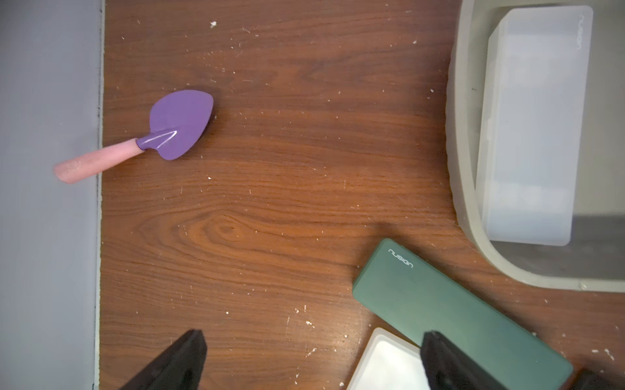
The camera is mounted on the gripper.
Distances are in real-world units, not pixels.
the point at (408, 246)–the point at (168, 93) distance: 348 millimetres
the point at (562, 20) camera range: 194 millimetres
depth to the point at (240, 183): 270 millimetres
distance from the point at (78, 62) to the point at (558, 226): 589 millimetres
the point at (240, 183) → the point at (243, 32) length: 176 millimetres
